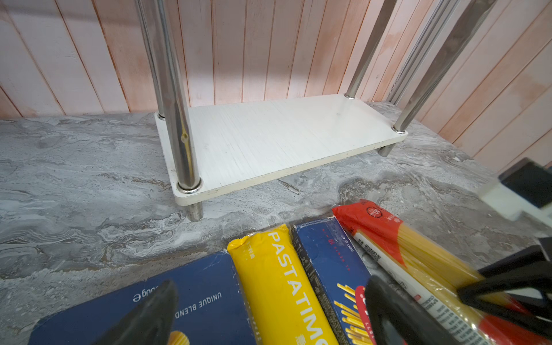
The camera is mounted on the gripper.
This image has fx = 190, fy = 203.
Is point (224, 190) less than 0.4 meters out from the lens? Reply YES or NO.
YES
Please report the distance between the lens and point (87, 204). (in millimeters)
roughly 274 millimeters
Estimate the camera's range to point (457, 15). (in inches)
roughly 23.4 inches
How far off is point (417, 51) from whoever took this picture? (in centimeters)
roughly 68.2 centimeters
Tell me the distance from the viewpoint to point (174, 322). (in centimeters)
roughly 14.7 centimeters
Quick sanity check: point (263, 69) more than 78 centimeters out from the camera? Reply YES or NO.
NO
